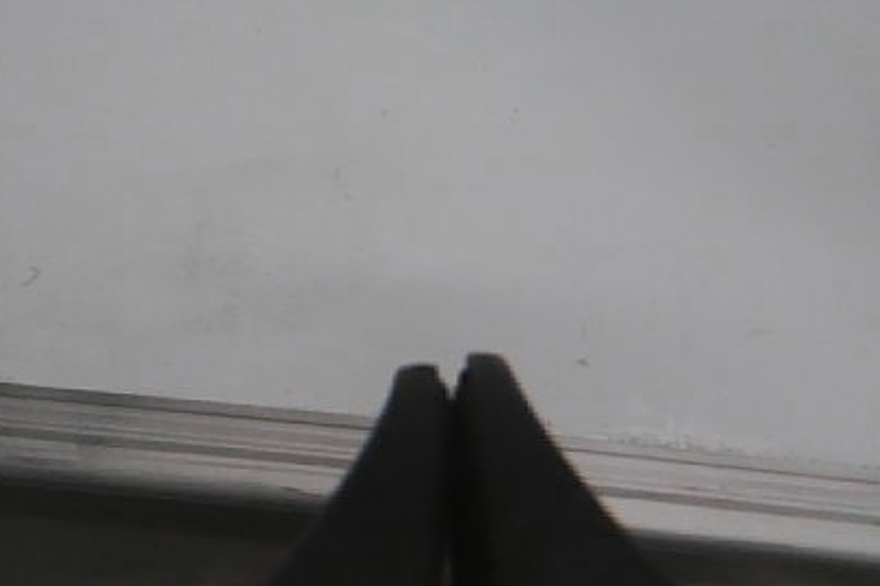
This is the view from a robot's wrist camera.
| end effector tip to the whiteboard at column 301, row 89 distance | 6 inches. |
